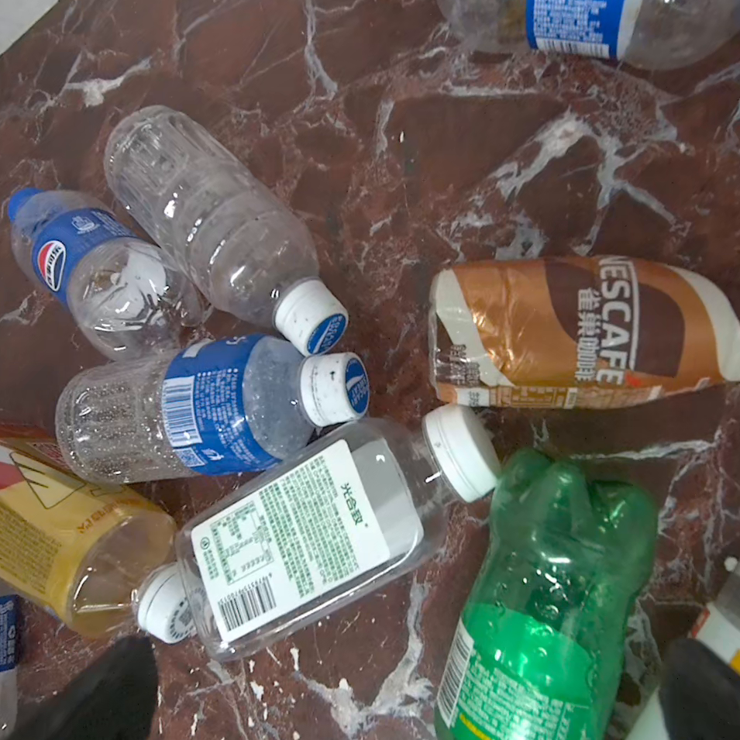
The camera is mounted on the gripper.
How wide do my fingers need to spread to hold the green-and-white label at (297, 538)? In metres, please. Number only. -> 0.052
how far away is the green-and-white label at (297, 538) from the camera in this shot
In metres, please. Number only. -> 0.238
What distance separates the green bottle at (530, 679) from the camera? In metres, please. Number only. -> 0.180
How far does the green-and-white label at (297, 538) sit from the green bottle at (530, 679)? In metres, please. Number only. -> 0.111
